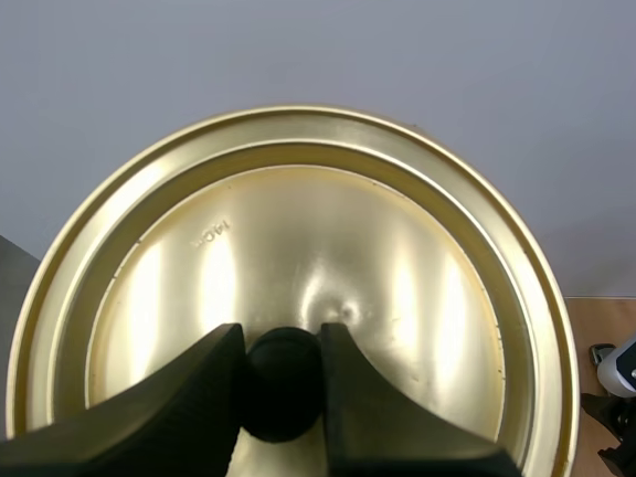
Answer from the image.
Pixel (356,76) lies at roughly 25.6 cm from the camera.
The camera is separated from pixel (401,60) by 24.3 cm.
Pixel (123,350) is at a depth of 14.2 cm.
